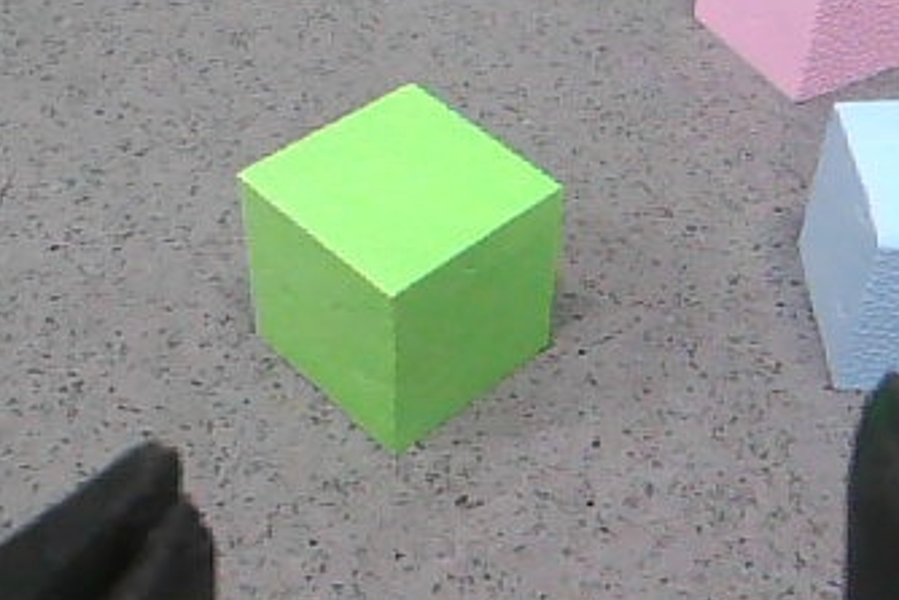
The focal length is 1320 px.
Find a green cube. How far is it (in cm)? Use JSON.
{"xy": [405, 238], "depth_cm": 32.7}
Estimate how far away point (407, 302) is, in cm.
31.9
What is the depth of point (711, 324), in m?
0.399
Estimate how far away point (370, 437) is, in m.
0.359
